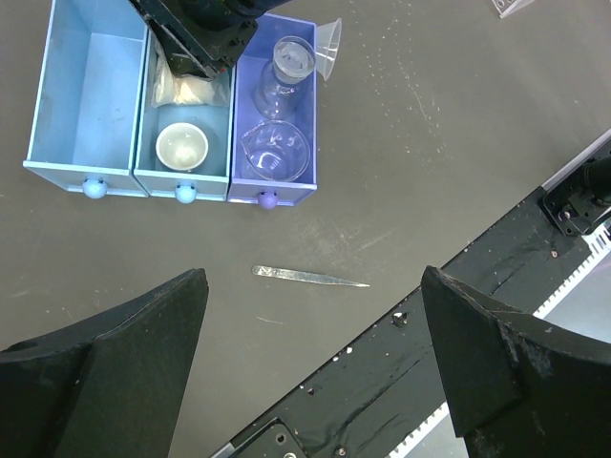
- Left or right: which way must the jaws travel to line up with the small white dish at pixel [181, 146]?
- left
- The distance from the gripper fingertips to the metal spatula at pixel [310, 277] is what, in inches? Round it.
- 10 inches
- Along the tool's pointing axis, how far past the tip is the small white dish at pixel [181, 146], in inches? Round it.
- 8 inches
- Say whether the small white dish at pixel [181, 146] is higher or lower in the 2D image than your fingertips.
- higher
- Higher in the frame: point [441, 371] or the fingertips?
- the fingertips
